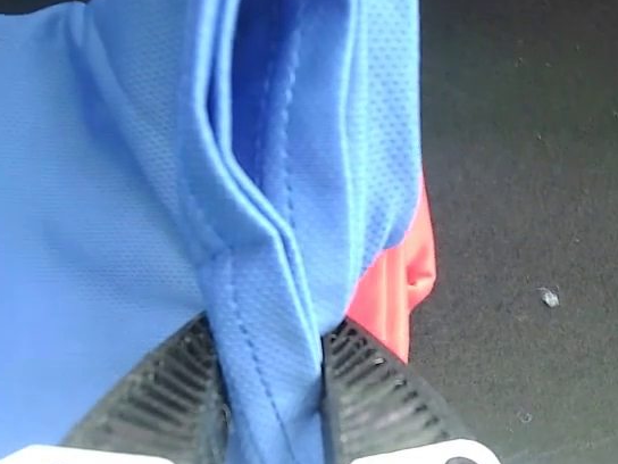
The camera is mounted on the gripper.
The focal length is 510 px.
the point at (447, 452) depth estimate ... 0.080 meters
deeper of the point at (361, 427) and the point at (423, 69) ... the point at (423, 69)
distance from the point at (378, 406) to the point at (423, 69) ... 0.199 meters
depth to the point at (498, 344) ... 0.247 meters
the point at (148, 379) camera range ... 0.098 meters
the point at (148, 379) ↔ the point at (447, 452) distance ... 0.055 meters
